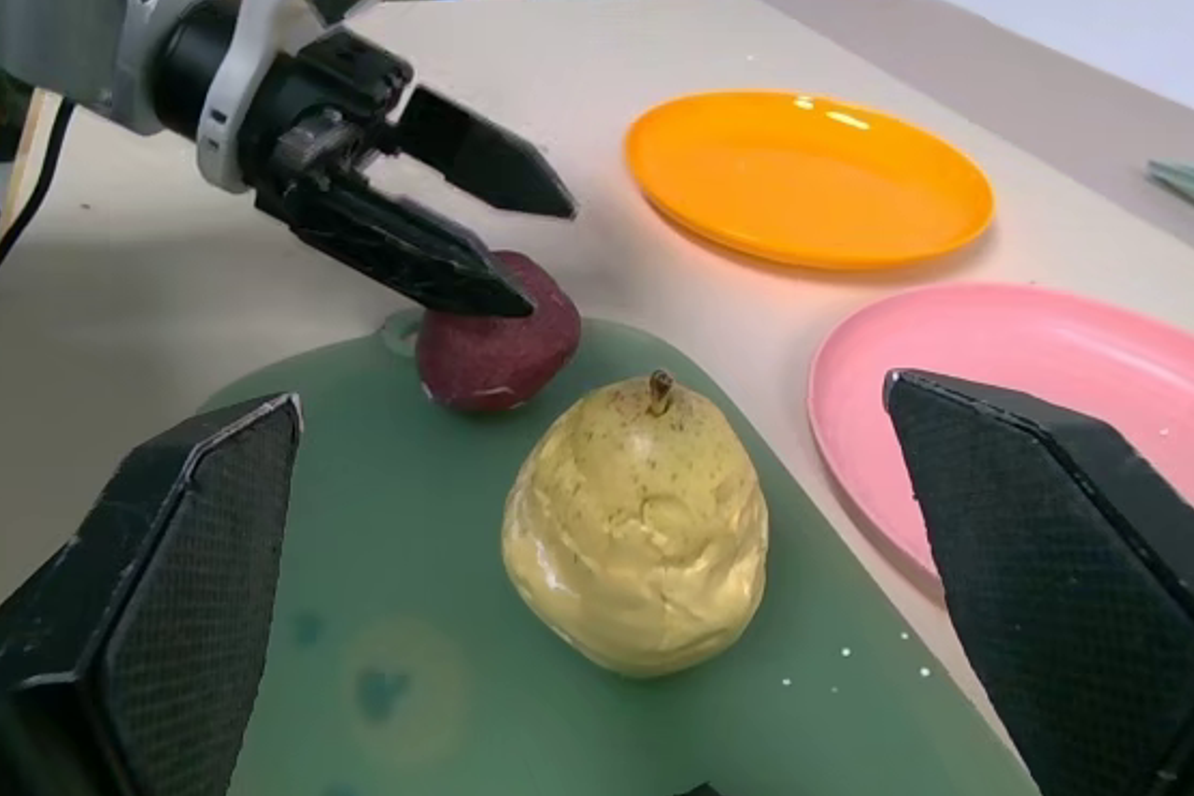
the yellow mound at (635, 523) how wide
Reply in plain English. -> Just about 70 millimeters.
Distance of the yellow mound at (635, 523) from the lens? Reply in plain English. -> Close to 199 millimeters.
